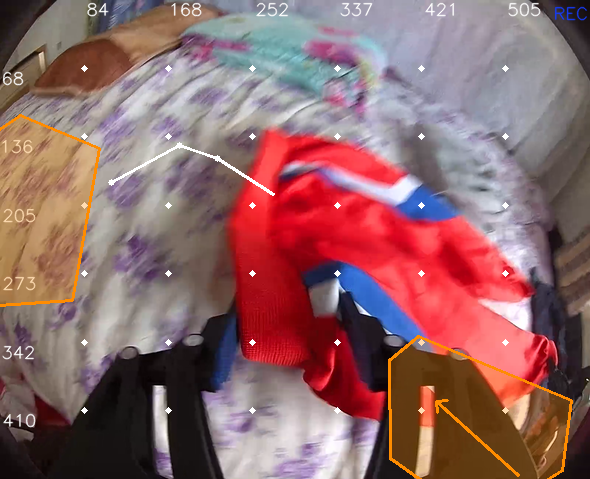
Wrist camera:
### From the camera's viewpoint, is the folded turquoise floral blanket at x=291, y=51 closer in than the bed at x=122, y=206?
No.

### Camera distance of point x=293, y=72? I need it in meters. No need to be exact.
0.34 m.

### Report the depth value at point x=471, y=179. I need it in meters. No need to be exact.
0.32 m.

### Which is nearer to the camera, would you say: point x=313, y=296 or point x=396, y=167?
Point x=313, y=296.

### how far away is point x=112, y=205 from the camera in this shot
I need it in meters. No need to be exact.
0.15 m.

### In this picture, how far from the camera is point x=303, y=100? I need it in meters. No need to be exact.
0.33 m.

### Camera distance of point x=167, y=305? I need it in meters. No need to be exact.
0.14 m.

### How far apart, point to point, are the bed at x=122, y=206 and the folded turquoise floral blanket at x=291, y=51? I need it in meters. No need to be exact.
0.39 m.

